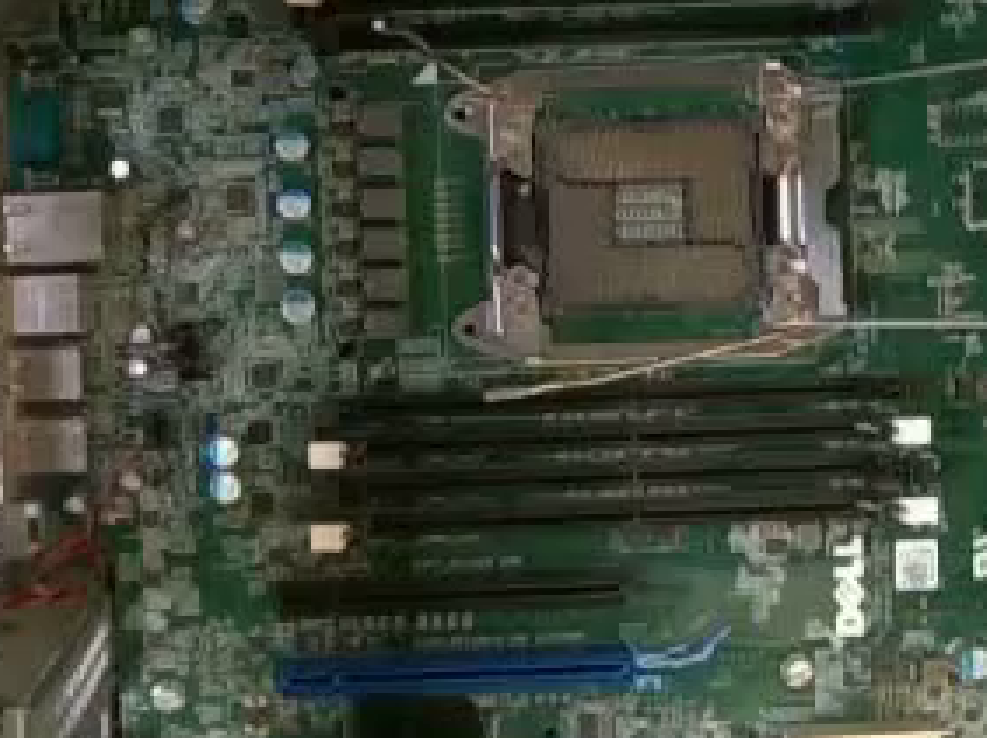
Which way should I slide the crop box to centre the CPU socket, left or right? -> right
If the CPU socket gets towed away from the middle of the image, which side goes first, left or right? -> right
